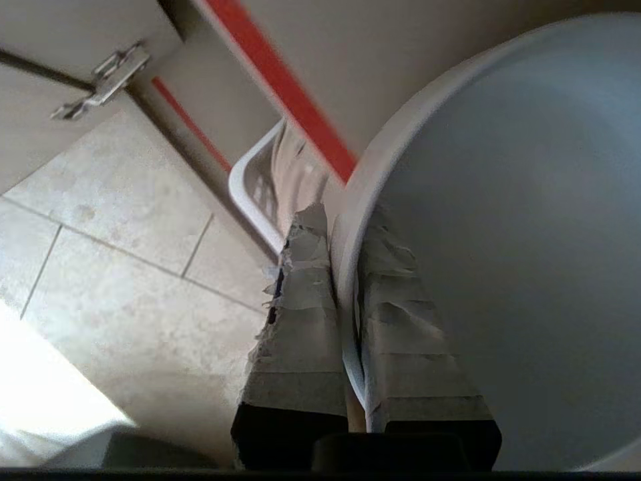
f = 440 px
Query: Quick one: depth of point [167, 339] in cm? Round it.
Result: 66cm
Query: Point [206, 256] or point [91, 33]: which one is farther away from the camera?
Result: point [206, 256]
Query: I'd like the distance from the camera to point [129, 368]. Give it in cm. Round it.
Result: 66cm
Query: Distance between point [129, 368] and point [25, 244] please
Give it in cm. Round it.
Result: 24cm
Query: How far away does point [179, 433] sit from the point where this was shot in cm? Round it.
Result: 70cm
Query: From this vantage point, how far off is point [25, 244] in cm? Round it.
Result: 60cm
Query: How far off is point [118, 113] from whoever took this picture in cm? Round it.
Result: 58cm
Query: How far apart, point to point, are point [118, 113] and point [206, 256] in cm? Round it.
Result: 23cm
